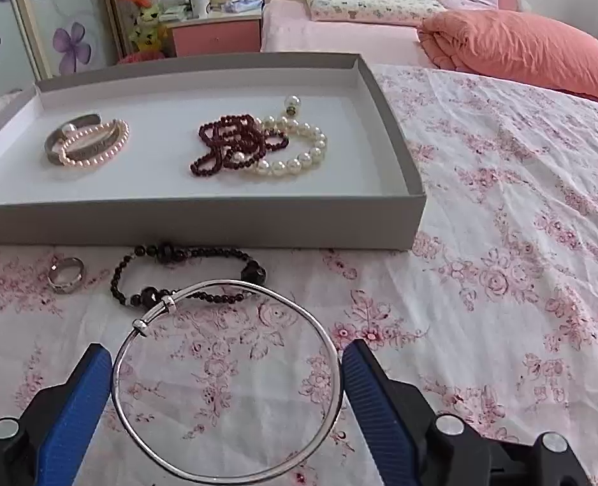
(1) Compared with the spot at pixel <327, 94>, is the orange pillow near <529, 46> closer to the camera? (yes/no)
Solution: no
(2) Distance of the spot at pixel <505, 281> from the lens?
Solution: 184 mm, roughly.
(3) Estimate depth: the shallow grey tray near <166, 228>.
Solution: Depth: 183 mm.
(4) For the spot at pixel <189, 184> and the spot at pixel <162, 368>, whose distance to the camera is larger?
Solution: The spot at pixel <189, 184>.
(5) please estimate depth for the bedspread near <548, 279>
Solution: Roughly 183 mm from the viewpoint.
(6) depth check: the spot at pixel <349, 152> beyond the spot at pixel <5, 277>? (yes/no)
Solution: yes
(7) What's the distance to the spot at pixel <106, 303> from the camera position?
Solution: Somewhere near 169 mm.
